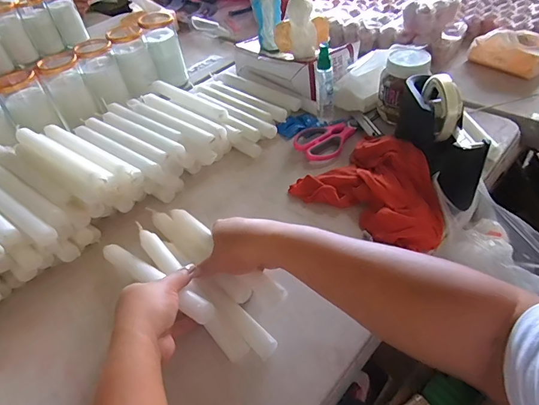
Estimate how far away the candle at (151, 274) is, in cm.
43.2
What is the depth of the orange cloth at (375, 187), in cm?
50.5
